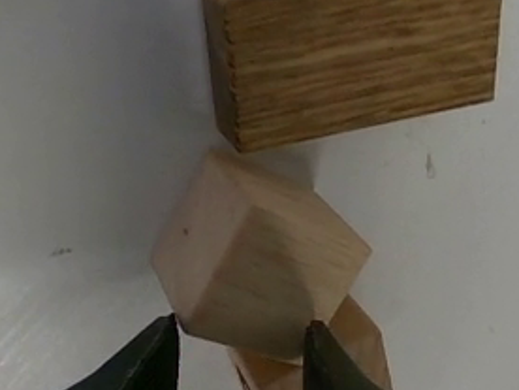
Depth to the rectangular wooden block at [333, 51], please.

Depth: 14.1 centimetres.

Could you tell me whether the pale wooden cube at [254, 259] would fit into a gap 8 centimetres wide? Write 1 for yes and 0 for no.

1

